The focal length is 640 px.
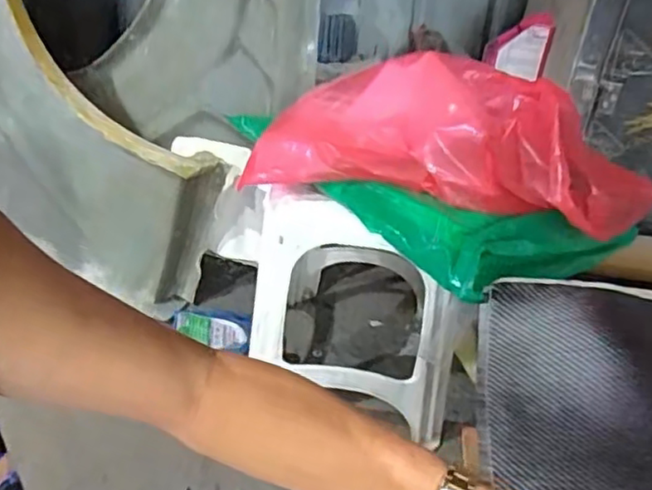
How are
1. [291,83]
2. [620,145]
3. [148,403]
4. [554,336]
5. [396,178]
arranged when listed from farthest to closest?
1. [291,83]
2. [620,145]
3. [396,178]
4. [554,336]
5. [148,403]

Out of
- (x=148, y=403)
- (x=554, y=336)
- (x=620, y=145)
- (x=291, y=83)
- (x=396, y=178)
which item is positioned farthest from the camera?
(x=291, y=83)

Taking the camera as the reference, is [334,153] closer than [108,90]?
Yes

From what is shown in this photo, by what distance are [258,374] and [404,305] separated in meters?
0.981

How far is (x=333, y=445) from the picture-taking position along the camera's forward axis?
0.408m

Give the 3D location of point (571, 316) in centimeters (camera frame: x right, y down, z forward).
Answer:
(28.1, 8.1, 73.2)

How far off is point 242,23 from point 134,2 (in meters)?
0.742

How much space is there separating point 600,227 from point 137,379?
68.7 cm

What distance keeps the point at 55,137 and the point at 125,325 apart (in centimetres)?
103.3

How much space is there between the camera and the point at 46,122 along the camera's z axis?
1.275 meters

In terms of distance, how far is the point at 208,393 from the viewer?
1.384 ft

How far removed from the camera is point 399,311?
1.369 metres

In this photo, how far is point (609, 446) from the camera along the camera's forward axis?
0.615 meters

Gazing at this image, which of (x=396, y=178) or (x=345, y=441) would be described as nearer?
(x=345, y=441)

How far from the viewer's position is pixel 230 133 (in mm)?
1296

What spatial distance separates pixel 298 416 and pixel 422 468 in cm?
8.5

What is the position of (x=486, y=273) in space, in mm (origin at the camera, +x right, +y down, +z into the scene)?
(219, 39, 874)

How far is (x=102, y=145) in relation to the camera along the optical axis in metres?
1.250

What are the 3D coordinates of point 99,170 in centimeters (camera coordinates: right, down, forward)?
(-45.4, -14.8, 128.3)

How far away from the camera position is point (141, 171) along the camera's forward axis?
126.1 cm

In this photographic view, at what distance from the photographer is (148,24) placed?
1.307 meters

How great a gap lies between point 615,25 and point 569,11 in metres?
0.208

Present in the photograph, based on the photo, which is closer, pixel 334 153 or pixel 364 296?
pixel 334 153
